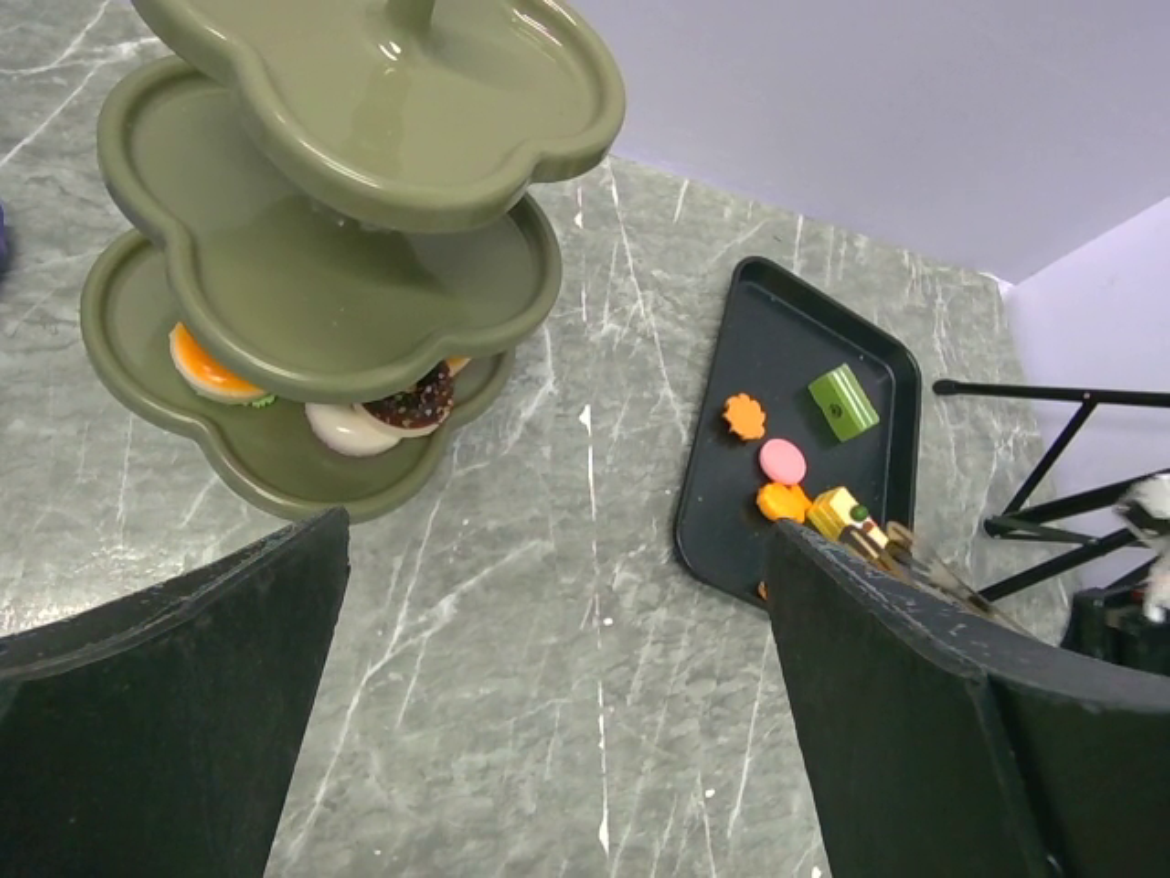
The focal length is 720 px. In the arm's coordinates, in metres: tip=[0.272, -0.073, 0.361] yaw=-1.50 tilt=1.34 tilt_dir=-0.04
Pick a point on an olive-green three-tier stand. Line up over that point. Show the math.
Olive-green three-tier stand: at (319, 174)
Where the gripper would land: (327, 686)
Gap right in the image ≈ -0.061 m
Gap up in the image ≈ 0.145 m
Image right, in the arm's axes = (cos(yaw), sin(yaw)) = (cos(-1.50), sin(-1.50)) = (0.071, -0.997)
Image up, in the arm's axes = (-sin(yaw), cos(yaw)) = (0.997, 0.071)
Move = gap right * image right + gap up * image up = -0.061 * (0.071, -0.997) + 0.145 * (0.997, 0.071) = (0.140, 0.071) m
Goal = tip + move = (0.272, -0.073) + (0.140, 0.071) = (0.412, -0.002) m
Length of the move = sqrt(0.140^2 + 0.071^2) = 0.157 m
Already lined up (within 0.02 m)? 0.157 >= 0.02, so no
